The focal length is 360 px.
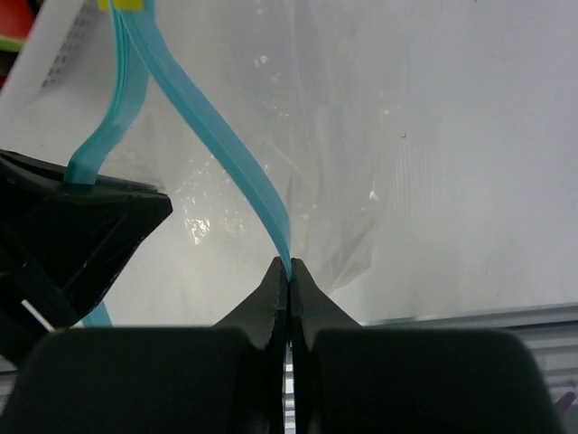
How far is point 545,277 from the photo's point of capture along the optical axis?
0.36 metres

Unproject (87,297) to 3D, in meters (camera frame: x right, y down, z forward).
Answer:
(-0.097, 0.036, 0.165)

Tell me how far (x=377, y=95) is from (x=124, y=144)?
23.3 centimetres

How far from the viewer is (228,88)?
0.31 m

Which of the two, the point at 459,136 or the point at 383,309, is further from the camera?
the point at 383,309

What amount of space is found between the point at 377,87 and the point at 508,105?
0.12 metres

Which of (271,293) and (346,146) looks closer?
(271,293)

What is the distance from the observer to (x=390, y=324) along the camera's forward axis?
1.227 feet

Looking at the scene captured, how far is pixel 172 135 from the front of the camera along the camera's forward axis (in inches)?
12.65

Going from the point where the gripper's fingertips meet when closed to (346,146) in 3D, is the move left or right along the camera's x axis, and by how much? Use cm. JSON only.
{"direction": "right", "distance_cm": 5.1}

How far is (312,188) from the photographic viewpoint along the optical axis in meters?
0.33

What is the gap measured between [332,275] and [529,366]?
32.9 cm

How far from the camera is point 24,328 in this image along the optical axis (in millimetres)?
136

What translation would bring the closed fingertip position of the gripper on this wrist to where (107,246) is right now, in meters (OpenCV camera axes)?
(-0.088, -0.007, 0.021)

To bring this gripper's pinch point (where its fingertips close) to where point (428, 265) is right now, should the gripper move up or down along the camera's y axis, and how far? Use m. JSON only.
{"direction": "down", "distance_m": 0.025}

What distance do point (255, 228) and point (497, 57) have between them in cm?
26.3

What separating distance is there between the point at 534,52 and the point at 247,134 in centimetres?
25.8

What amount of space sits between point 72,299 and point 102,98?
0.22 m

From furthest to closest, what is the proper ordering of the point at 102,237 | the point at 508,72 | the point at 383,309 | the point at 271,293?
the point at 383,309, the point at 508,72, the point at 102,237, the point at 271,293

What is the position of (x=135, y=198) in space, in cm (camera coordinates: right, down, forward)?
(-8.0, -1.1, 17.9)

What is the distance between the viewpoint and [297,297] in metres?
0.10

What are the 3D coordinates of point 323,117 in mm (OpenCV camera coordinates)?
(28, -92, 316)

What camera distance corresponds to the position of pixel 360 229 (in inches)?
13.57

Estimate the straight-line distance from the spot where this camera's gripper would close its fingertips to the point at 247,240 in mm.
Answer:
204

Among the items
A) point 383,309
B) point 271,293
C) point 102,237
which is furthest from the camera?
point 383,309

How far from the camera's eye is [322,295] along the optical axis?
10.4cm
